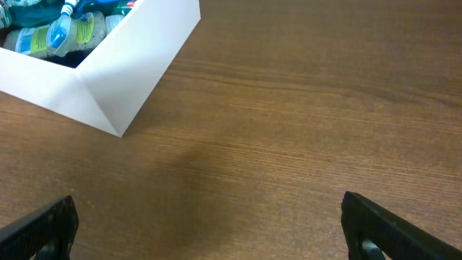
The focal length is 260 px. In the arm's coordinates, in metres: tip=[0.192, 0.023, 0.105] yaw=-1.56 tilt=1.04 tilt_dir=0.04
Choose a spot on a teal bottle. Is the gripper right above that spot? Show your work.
Teal bottle: at (22, 5)
Going straight down, the gripper lands at: (212, 252)
Error right in the image: about -0.182 m
Error up in the image: about 0.208 m
Image right, in the arm's axes = (cos(yaw), sin(yaw)) = (cos(-1.56), sin(-1.56)) = (0.011, -1.000)
Image up, in the arm's axes = (-sin(yaw), cos(yaw)) = (1.000, 0.011)
Move = error right * image right + error up * image up = -0.182 * (0.011, -1.000) + 0.208 * (1.000, 0.011) = (0.206, 0.184) m
New position = tip + move = (0.192, 0.023) + (0.206, 0.184) = (0.398, 0.207) m
Length of the move = sqrt(0.206^2 + 0.184^2) = 0.276 m
Lined up (within 0.02 m)? 0.276 >= 0.02, so no
